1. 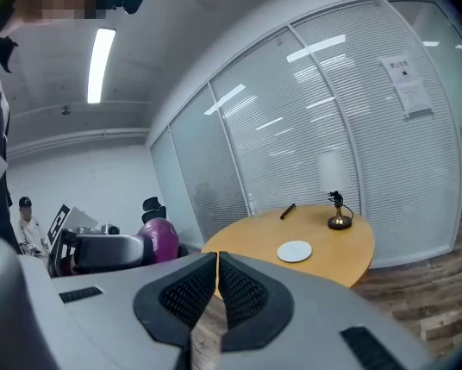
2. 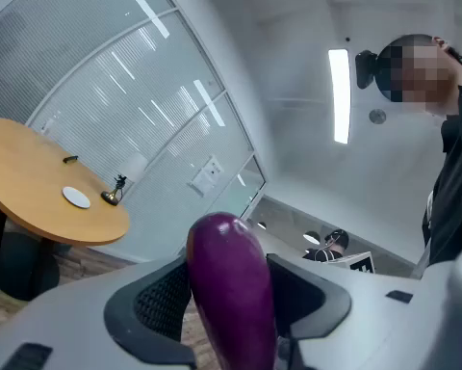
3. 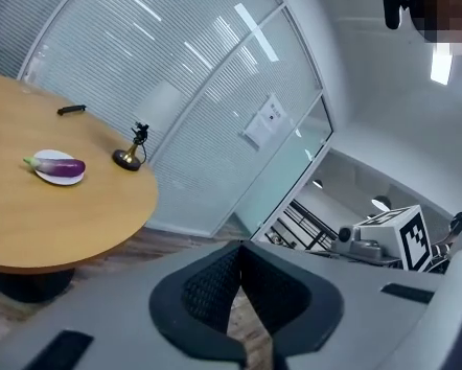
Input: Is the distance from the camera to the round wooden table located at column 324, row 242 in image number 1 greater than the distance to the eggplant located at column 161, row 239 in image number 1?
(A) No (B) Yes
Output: (B) Yes
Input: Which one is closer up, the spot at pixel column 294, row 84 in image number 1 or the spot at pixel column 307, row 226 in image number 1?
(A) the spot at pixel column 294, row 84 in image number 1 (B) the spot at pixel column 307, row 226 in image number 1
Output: (B) the spot at pixel column 307, row 226 in image number 1
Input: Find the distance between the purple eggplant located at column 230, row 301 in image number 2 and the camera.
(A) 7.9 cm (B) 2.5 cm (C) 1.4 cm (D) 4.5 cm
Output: (A) 7.9 cm
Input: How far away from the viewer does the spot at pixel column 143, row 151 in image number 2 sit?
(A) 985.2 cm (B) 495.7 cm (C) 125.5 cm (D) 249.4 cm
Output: (C) 125.5 cm
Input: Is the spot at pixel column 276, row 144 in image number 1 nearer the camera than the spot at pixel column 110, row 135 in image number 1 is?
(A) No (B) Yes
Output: (B) Yes
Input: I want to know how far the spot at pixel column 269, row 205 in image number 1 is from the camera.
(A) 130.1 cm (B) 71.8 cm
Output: (A) 130.1 cm
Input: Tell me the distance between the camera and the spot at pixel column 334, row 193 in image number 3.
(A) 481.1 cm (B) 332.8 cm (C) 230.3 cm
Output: (A) 481.1 cm
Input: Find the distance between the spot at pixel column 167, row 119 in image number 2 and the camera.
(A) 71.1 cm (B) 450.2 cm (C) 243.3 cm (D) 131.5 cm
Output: (D) 131.5 cm
